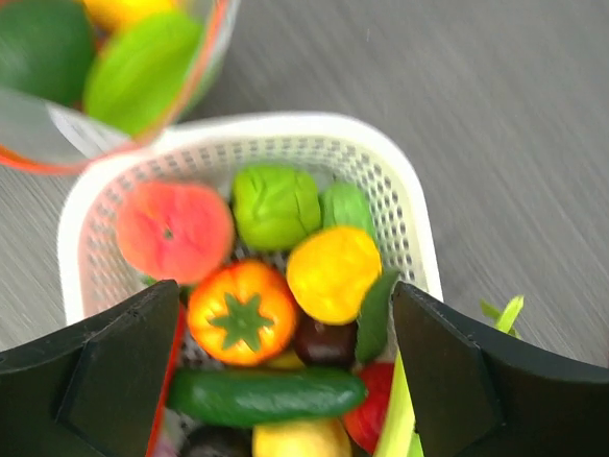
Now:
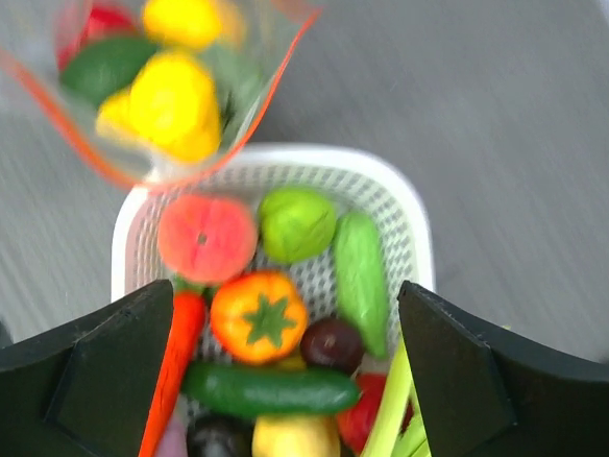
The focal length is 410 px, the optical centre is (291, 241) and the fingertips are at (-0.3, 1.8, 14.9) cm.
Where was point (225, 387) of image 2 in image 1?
[214, 397]
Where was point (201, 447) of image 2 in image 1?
out of view
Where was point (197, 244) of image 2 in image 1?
[163, 240]
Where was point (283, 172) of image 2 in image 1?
[252, 146]
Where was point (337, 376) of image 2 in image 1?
[338, 373]
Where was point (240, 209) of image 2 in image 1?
[209, 194]
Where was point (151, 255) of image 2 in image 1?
[110, 258]
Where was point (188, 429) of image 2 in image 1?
[180, 445]
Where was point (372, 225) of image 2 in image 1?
[362, 195]
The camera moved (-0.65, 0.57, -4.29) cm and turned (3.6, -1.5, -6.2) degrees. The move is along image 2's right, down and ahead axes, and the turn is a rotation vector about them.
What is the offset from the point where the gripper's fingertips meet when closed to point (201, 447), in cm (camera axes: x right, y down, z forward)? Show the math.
Same point in image 1: out of view, so can't triangulate
Depth ≈ 32.4 cm
Right of the camera = (x - centre x) × depth / focal length = (201 - 291) × 32.4 / 410 = -7.1 cm
Down from the camera = (y - centre y) × depth / focal length = (447 - 241) × 32.4 / 410 = 16.3 cm
Offset = (right, down, depth) - fingertips = (-7.1, 16.3, 32.4) - (-0.3, 1.8, 14.9) = (-6.8, 14.5, 17.5) cm
Between the fingers? no
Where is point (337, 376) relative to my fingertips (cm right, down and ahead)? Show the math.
Same point in image 1: (338, 373)
Lens distortion: small
Without the rotation = (338, 373) rotated by (-3.6, 1.5, 6.2) degrees = (334, 408)
Disparity in y = 408 - 376 = 32 px
Pixels from centre = 408 - 241 = 167 px
Depth = (focal length × move down - pixels from centre × move ahead) / disparity = (410 × 0.57 - 167 × (-4.29)) / 32 = (233.7 - (-716.43)) / 32 = 950.13 / 32 = 29.7 cm
Right of the camera = (x - centre x) × depth / focal length = (337 - 291) × 29.7 / 410 = 3.3 cm
Down from the camera = (y - centre y) × depth / focal length = (376 - 241) × 29.7 / 410 = 9.8 cm
Offset = (right, down, depth) - fingertips = (3.3, 9.8, 29.7) - (-0.3, 1.8, 14.9) = (3.6, 8.0, 14.8) cm
Between the fingers? no
